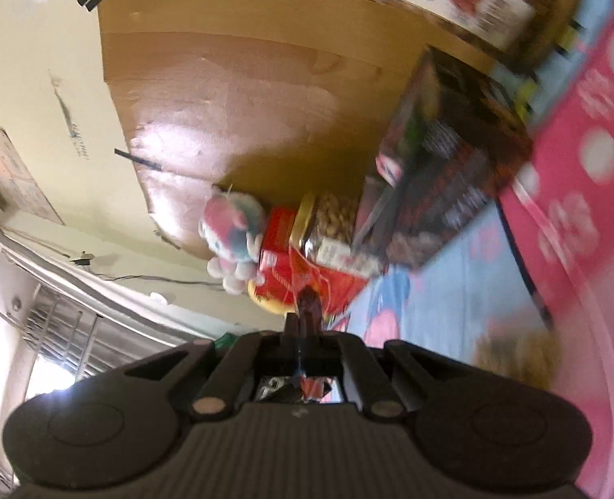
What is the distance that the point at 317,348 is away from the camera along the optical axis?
94mm

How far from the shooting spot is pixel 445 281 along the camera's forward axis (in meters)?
0.266

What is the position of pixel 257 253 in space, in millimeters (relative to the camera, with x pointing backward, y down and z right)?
(-519, 7, -86)

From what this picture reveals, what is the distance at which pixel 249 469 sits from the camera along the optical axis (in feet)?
0.128

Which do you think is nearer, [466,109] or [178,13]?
[466,109]

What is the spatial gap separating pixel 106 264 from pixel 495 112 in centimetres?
114.9

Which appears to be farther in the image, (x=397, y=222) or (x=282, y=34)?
(x=282, y=34)

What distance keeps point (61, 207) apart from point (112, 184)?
426mm

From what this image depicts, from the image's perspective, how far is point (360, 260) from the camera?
43.8 cm

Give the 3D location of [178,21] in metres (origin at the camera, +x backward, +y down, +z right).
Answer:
(-0.282, -0.300, -0.165)

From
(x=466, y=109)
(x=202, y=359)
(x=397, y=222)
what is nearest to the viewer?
(x=202, y=359)

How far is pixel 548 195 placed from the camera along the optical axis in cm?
14.8

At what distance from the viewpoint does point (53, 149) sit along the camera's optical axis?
552mm

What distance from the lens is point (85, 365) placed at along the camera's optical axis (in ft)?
5.346

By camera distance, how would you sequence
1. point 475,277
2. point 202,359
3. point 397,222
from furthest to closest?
point 397,222 > point 475,277 > point 202,359

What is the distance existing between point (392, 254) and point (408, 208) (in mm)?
76

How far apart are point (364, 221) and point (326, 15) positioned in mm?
253

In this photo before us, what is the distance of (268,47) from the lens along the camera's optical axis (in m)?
0.317

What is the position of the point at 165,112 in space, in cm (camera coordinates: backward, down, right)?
(-42.8, -23.0, -23.6)

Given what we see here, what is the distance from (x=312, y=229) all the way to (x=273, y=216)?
118 millimetres

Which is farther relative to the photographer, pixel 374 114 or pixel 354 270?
pixel 354 270

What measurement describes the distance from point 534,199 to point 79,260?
1209 mm

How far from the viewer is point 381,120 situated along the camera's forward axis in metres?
0.389
